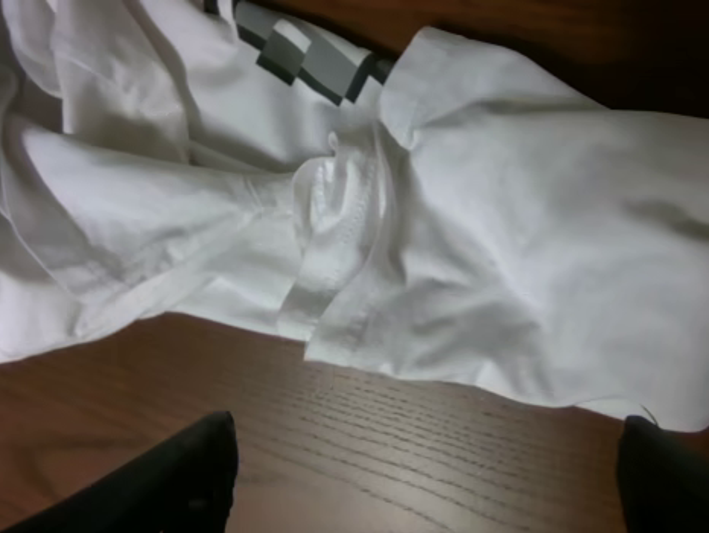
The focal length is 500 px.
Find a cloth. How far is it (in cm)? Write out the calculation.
Location: (498, 236)
Edges: (338, 364), (366, 52)
Span in pixels = √((366 − 338)² + (364 − 52)²) = 313 px
Physical span ≈ 14.6 cm
Depth = focal length × physical span ÷ span in pixels = 500 × 14.6 ÷ 313 = 23.3 cm
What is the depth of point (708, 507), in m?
0.066
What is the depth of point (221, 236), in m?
0.238
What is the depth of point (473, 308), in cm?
22.0
